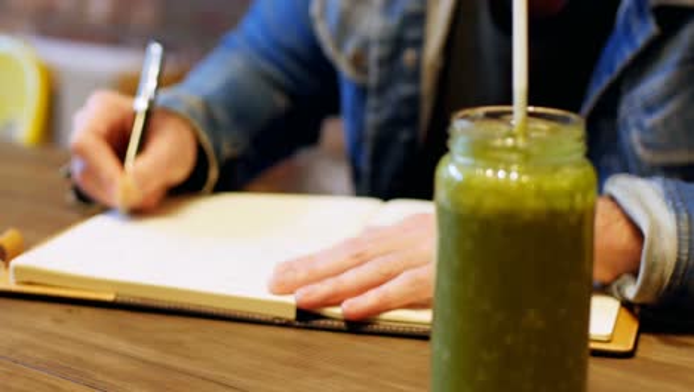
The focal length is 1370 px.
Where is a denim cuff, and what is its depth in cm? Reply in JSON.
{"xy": [654, 238], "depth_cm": 81.1}
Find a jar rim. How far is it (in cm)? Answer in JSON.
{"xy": [509, 110], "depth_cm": 70.1}
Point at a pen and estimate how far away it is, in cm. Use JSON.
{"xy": [140, 121], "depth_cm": 103.5}
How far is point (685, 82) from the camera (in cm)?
99.0
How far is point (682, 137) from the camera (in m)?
1.004
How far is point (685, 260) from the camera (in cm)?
81.0
